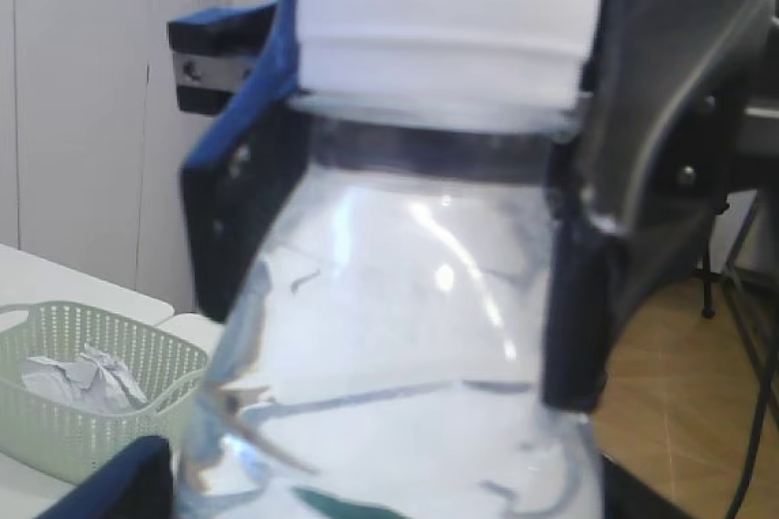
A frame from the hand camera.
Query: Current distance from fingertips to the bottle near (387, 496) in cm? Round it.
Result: 4 cm
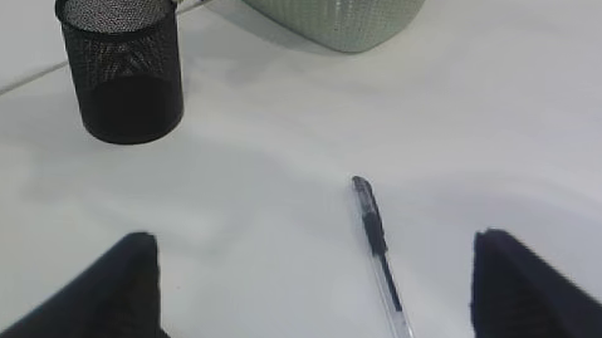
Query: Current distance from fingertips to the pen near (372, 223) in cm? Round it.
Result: 32 cm
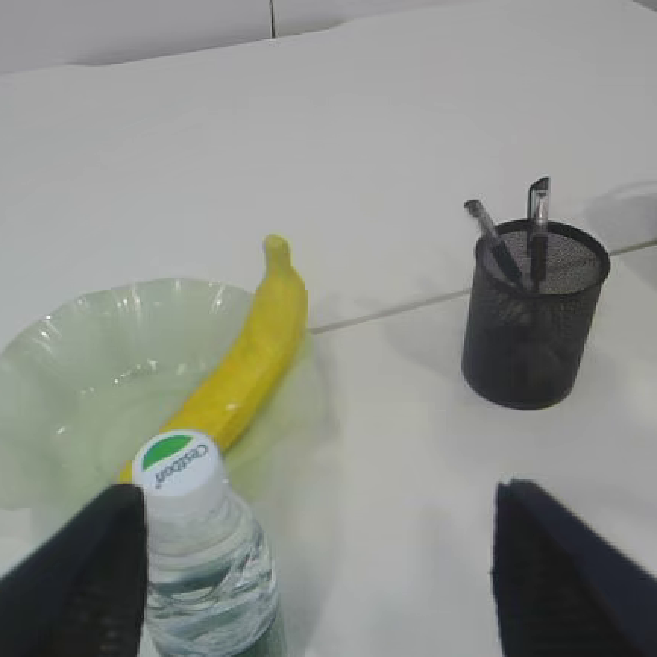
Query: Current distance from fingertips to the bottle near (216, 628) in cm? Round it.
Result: 20 cm
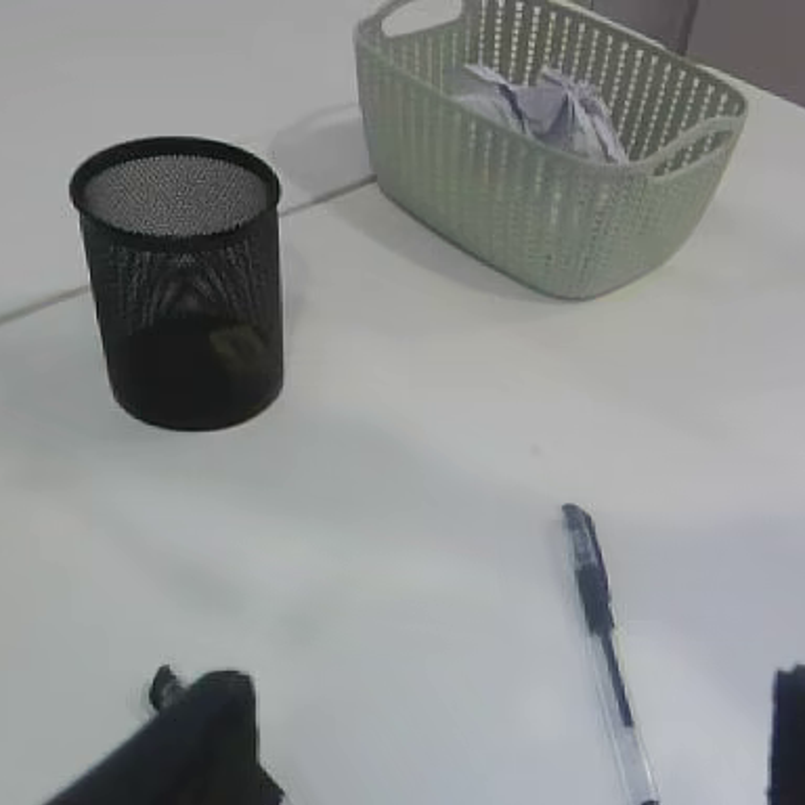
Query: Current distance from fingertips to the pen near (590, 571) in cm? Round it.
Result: 31 cm
